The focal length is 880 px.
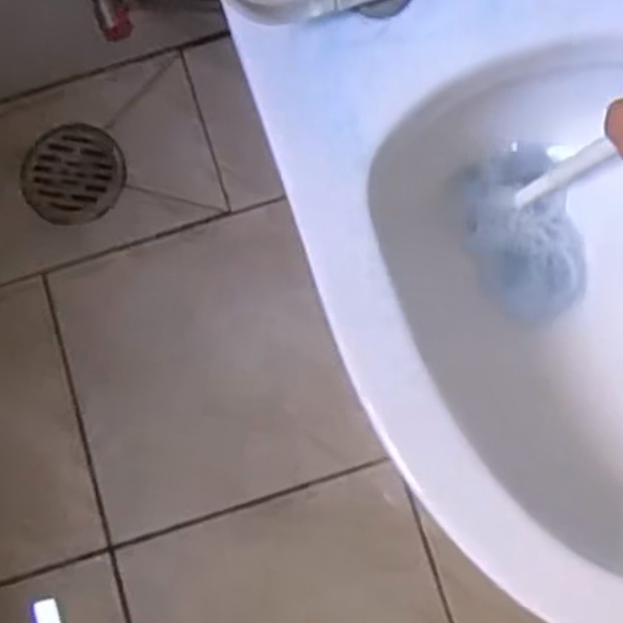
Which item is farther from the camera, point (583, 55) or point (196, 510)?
point (196, 510)

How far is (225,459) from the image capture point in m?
0.901

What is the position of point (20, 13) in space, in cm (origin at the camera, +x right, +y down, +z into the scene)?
(-28.0, -28.7, 86.6)

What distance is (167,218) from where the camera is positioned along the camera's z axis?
3.144 ft

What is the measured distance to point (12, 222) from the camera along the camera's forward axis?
3.179 ft

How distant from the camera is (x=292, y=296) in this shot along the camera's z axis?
93.6 cm

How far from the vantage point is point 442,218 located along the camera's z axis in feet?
2.391

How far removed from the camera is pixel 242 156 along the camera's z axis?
3.211 feet

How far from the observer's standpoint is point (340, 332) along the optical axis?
1.809 feet

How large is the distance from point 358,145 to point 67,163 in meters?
0.506

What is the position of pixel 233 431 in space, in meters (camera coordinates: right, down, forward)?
(-0.079, 0.123, 0.904)

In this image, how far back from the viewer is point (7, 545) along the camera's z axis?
90.8cm

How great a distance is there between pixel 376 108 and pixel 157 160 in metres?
0.454

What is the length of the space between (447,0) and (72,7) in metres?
0.441

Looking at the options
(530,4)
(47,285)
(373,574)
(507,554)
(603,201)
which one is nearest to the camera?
(507,554)

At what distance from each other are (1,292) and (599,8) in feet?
2.194

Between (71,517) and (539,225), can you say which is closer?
(539,225)

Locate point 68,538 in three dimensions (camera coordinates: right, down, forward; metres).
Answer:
(-0.245, 0.229, 0.900)

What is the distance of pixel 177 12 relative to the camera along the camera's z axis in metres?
0.932

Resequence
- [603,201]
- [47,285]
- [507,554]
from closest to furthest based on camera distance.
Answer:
1. [507,554]
2. [603,201]
3. [47,285]

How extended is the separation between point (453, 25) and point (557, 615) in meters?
0.380

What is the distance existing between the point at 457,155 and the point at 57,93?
1.639 ft

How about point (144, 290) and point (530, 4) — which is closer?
point (530, 4)
